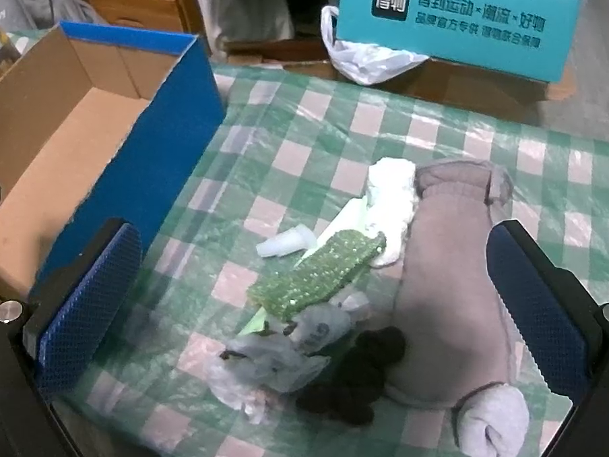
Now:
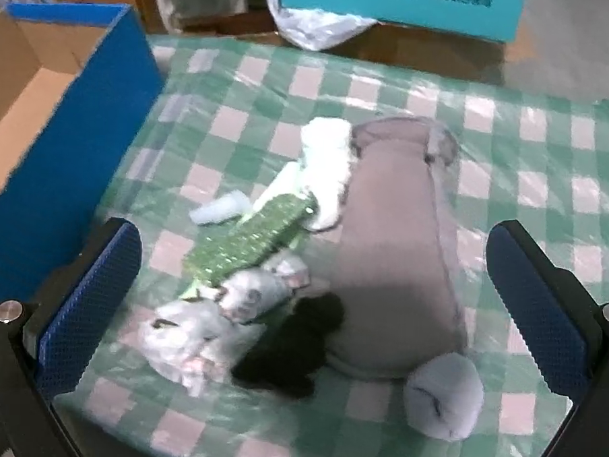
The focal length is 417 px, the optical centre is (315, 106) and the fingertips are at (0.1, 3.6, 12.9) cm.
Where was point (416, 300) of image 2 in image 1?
[470, 335]
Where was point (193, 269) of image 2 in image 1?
[262, 302]
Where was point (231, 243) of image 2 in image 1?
[302, 279]
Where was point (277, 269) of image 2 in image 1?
[342, 304]
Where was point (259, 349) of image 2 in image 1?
[322, 380]
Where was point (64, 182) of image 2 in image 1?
[126, 210]
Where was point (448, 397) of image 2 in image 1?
[497, 424]
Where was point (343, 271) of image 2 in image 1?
[404, 306]
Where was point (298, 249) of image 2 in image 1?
[360, 284]
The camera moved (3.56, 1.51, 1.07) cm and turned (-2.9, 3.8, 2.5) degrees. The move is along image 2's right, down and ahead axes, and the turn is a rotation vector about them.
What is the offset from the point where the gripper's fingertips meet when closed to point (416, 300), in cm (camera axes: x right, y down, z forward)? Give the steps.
Match in image 1: (470, 335)
Lens distortion: too large to triangulate
Depth ≈ 26.9 cm
Right of the camera ≈ 7.3 cm
Down from the camera ≈ 13.9 cm
From the fingertips = (right, down, depth) - fingertips = (7.3, 13.9, 26.9) - (0.1, 3.6, 12.9) = (7.2, 10.3, 14.0) cm
If I closed now, would that point be between the fingertips? no
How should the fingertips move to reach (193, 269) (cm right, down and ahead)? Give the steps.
Match in image 1: (262, 302)
Lens distortion: too large to triangulate
Depth ≈ 26.4 cm
Right of the camera ≈ -8.4 cm
Down from the camera ≈ 11.2 cm
From the fingertips = (right, down, depth) - fingertips = (-8.4, 11.2, 26.4) - (0.1, 3.6, 12.9) = (-8.5, 7.6, 13.5) cm
If I closed now, would that point be between the fingertips? no
